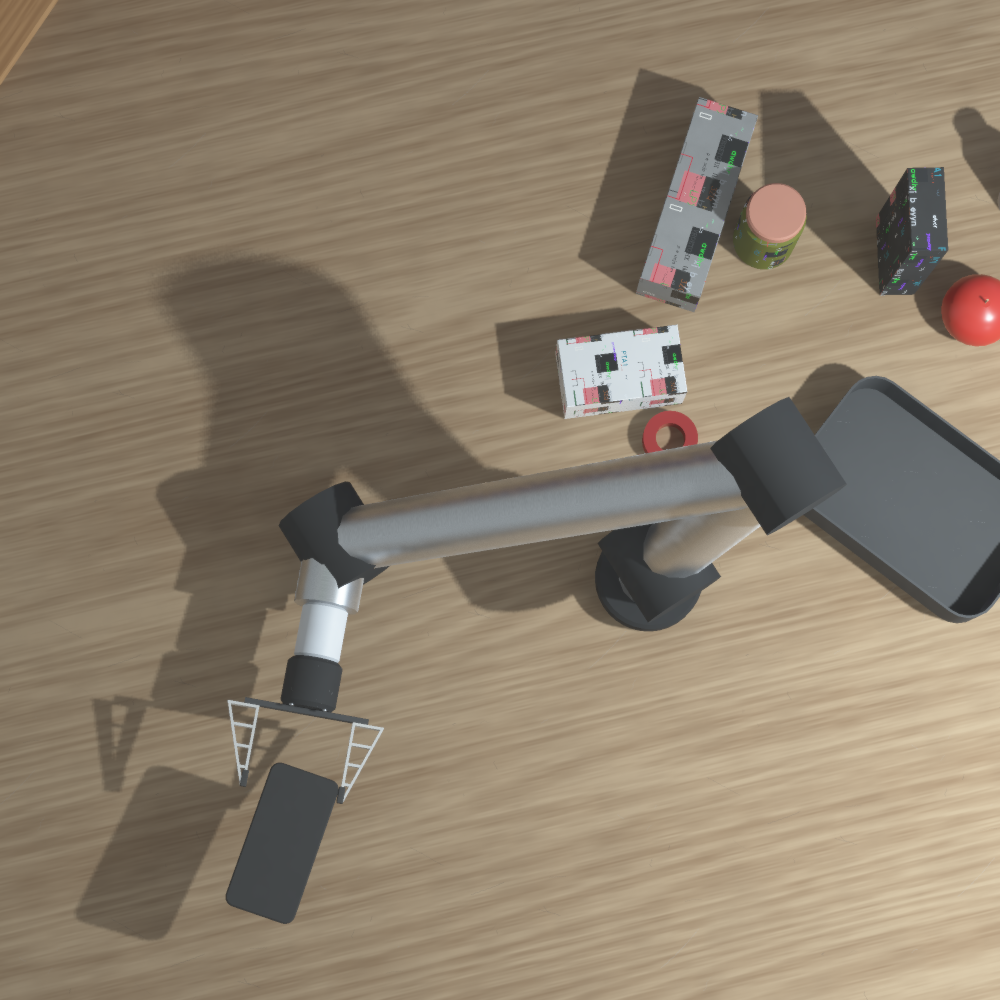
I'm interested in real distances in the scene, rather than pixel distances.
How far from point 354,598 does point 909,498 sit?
0.612 m

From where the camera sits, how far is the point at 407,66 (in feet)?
8.085

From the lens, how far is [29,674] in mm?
2357

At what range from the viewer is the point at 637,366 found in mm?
2345

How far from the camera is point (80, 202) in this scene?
2.437 m

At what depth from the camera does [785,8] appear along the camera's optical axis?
247.8 centimetres

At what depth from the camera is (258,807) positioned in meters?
2.229

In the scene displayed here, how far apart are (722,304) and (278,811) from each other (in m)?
0.732

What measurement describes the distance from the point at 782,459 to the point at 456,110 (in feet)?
2.288

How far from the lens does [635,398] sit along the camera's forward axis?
2.341m

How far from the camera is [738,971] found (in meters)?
2.314

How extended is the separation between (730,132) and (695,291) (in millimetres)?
180

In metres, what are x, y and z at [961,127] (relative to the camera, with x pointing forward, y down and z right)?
(2.458, -0.414, 0.513)

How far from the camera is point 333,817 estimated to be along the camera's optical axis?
7.663 feet

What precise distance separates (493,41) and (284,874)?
37.23 inches

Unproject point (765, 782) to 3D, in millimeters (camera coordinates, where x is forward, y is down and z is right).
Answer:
(2345, 299, 281)

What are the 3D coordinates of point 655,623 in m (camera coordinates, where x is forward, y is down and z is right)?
(2.335, 0.130, 0.164)

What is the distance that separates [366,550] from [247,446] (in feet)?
0.763
